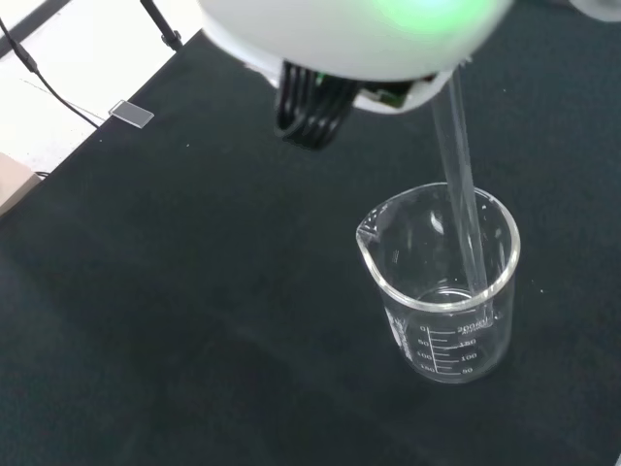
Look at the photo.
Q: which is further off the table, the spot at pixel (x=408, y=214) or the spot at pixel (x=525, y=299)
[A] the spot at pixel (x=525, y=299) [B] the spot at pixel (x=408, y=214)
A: B
